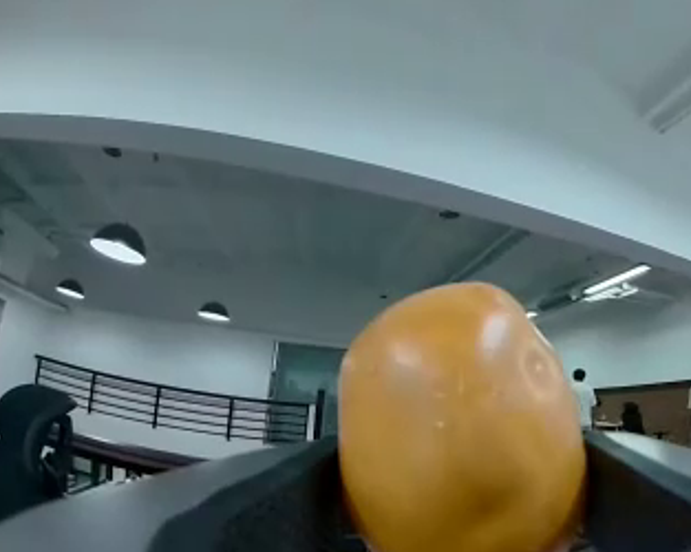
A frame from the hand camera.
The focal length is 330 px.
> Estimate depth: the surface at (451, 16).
approx. 180.8 centimeters
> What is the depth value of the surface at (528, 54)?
approx. 181.4 centimeters
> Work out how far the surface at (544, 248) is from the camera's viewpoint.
approx. 405.8 centimeters
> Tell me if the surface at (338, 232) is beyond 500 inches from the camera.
nope
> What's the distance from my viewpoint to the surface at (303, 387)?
approx. 630.4 centimeters
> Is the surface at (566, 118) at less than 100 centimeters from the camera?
nope
